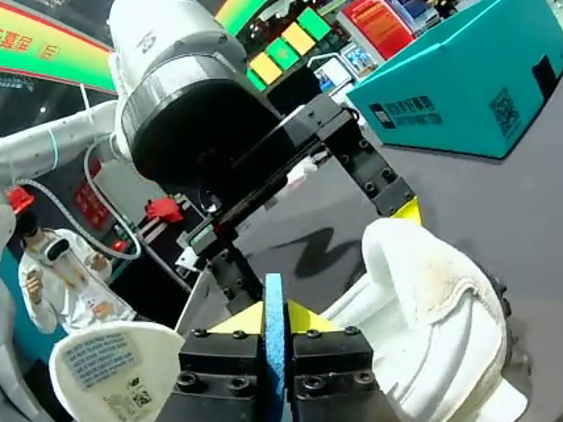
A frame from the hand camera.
Between the spot at <188, 264> and the spot at <418, 103>, the lens is nearest to the spot at <418, 103>.
The tongue near <113, 380> lies at roughly 10 centimeters from the camera.
Looking through the camera, the spot at <78, 29> is about 371 centimeters away.
The spot at <179, 5> lies at roughly 18 centimeters from the camera.
The spot at <295, 26> lies at roughly 656 centimeters from the camera.
In this image, the depth of the spot at <355, 234> is roughly 37 centimeters.
The range from the camera to the spot at <391, 33> is 578 centimeters.
